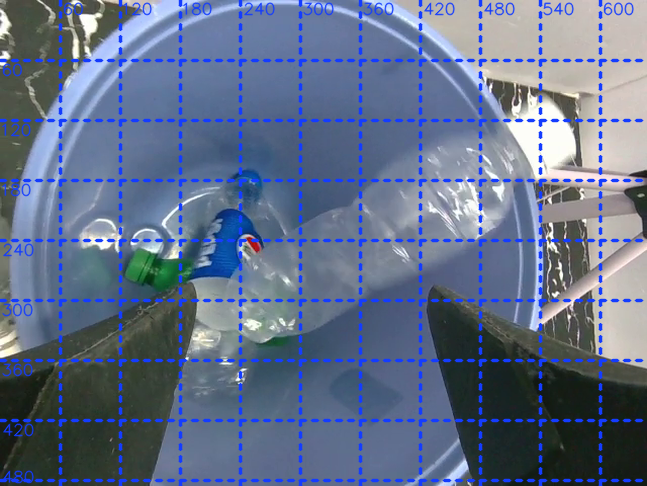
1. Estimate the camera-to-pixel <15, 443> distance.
~62 millimeters.
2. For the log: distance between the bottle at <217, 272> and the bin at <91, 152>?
~139 millimeters.
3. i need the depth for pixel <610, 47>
~546 millimeters.
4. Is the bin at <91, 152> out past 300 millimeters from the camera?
No.
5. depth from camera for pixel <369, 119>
~260 millimeters.
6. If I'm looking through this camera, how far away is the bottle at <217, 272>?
~278 millimeters.
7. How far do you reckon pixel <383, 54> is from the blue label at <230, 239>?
~169 millimeters.
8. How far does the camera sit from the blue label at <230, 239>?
~305 millimeters.
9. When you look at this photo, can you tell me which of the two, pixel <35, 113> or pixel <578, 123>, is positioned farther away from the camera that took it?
Pixel <578, 123>.
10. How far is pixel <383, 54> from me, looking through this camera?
~208 millimeters.
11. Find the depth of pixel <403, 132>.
~254 millimeters.
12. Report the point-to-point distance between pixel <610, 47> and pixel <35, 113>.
~712 millimeters.
